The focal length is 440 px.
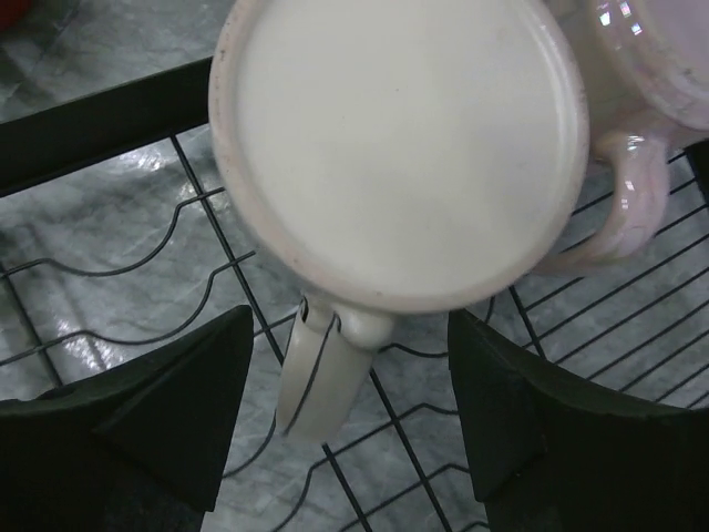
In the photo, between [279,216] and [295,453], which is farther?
[295,453]

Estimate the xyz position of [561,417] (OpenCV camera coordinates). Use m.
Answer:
(0.029, 0.022, 0.062)

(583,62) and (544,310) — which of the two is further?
(544,310)

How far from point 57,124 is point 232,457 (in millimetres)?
172

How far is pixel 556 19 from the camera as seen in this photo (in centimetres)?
12.5

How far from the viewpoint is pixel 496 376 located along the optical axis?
0.303 ft

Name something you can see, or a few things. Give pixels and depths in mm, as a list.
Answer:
- cream cup (399, 145): 112 mm
- beige-pink cup (643, 67): 124 mm

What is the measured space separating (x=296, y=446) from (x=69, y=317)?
0.432 ft

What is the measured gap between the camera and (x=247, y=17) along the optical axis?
0.338 feet

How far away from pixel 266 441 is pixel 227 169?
6.84 inches

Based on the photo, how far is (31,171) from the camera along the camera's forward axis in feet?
0.58

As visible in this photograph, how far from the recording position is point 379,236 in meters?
0.11

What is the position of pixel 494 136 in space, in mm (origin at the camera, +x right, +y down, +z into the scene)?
(35, -34, 117)

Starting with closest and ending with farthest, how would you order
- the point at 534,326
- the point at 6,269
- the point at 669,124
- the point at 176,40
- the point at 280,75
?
the point at 280,75
the point at 669,124
the point at 6,269
the point at 176,40
the point at 534,326

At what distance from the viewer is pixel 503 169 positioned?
11.8cm

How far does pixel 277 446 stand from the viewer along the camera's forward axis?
23.0cm

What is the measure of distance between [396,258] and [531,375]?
0.04 metres

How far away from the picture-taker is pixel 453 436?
25.2 cm
